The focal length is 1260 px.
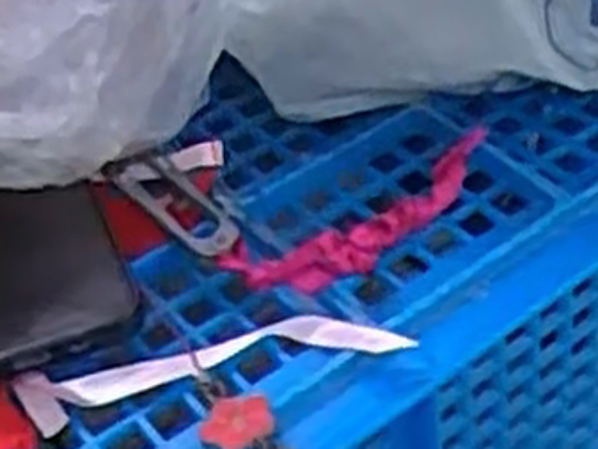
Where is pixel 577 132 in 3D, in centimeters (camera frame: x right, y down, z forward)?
(11.1, -3.7, 49.8)

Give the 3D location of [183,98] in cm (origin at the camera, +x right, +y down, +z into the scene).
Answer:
(-4.3, -4.7, 47.0)

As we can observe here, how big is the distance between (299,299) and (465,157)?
8.9 cm

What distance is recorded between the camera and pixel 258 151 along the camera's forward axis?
0.519 m

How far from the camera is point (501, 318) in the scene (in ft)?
1.420

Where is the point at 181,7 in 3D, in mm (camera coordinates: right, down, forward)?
(-42, -77, 447)

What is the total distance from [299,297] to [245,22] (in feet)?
0.332

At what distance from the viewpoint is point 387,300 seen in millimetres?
439

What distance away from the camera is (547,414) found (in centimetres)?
51.2

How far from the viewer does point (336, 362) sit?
42.0cm

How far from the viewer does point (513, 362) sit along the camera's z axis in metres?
0.471

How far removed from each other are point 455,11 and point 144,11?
11.1cm

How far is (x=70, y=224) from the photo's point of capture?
1.596 ft

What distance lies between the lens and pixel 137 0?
0.438 m

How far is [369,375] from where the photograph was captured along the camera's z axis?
0.420 m

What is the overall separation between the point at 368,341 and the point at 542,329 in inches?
3.25
